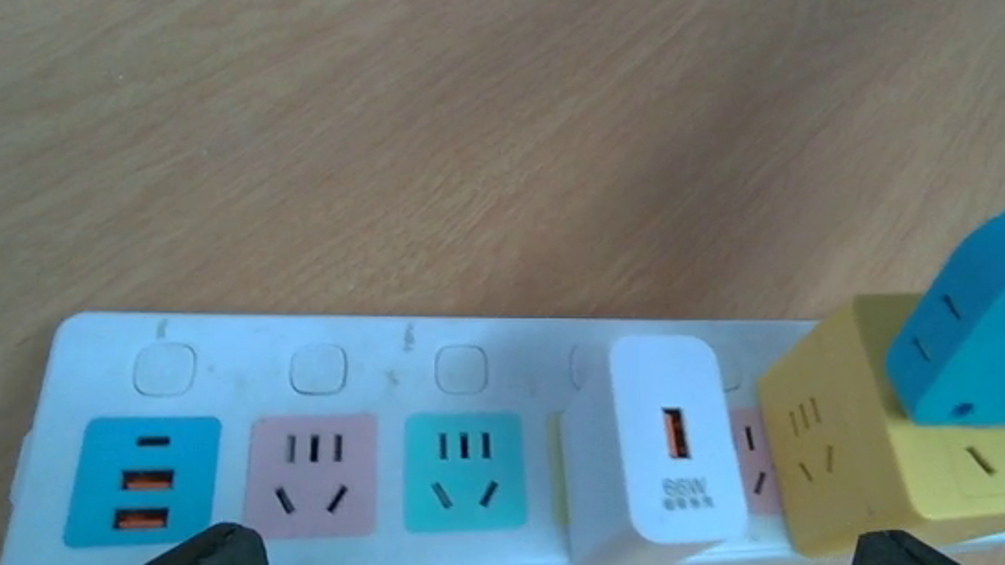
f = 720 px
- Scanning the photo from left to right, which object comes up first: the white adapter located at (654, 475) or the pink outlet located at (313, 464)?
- the pink outlet
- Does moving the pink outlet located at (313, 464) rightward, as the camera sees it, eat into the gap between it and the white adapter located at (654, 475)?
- yes
